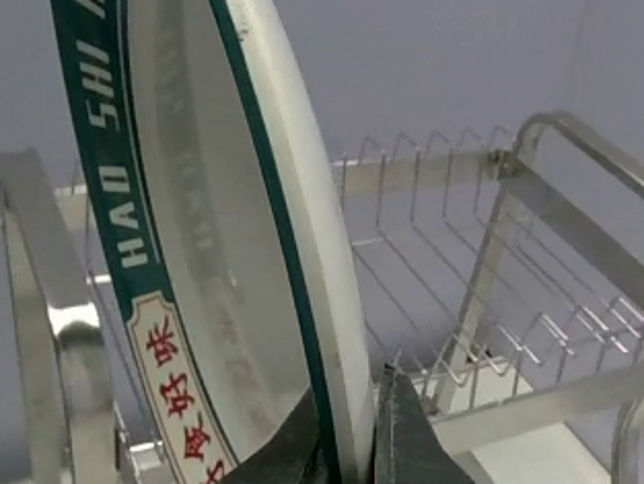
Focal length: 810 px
| range offset pixel (186,320) behind pixel (175,79) | 4.3 cm |
| range offset pixel (175,25) behind pixel (387,450) | 9.8 cm |
| pixel (463,62) depth | 78.6 cm |
| range pixel (175,25) to pixel (387,450) | 13.2 cm |
| nearer the camera, pixel (289,58) or pixel (210,124) | Pixel (289,58) |
| 3D distance between pixel (210,124) and pixel (186,320) | 7.7 cm |
